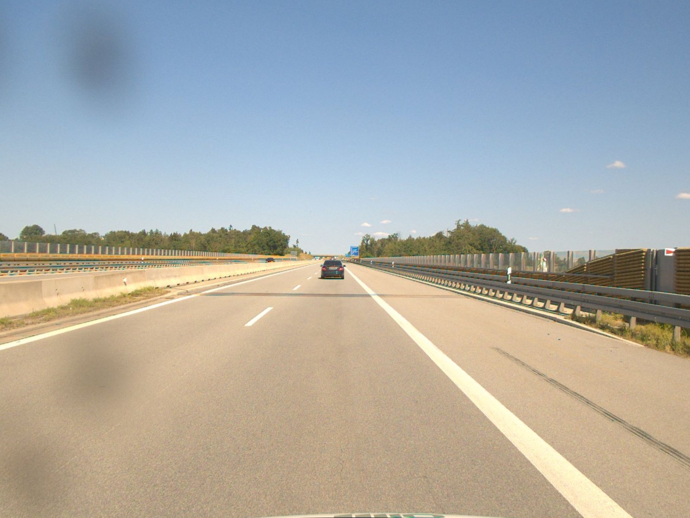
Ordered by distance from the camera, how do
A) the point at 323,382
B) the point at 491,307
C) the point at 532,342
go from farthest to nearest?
the point at 491,307, the point at 532,342, the point at 323,382

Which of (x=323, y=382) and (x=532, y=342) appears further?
(x=532, y=342)

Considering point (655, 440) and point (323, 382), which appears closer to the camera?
point (655, 440)

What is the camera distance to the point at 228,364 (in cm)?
1006

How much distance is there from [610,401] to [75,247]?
5914 cm

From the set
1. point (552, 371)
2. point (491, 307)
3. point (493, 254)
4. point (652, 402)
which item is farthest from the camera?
point (493, 254)

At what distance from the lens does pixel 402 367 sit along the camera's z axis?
9.87 m

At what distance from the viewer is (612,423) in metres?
6.74

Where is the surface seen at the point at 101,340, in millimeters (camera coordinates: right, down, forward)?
(-4492, 1439, 12929)

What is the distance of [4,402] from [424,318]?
477 inches

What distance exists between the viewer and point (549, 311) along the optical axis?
19837mm

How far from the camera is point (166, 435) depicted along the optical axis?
6.07m

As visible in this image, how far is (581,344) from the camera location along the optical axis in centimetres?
1282

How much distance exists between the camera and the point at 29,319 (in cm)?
1639

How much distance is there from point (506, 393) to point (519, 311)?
12.6m

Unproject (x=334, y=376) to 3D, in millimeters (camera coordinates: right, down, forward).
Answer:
(-142, 1488, 9302)

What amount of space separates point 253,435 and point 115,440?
3.79ft

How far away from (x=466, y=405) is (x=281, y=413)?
76.9 inches

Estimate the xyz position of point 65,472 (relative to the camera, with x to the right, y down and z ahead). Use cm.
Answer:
(-199, 146, 501)

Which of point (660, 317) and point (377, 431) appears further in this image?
point (660, 317)

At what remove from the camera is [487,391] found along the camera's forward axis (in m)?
8.21

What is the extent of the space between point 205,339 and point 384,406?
6.82m

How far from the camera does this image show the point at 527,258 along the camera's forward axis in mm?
29062
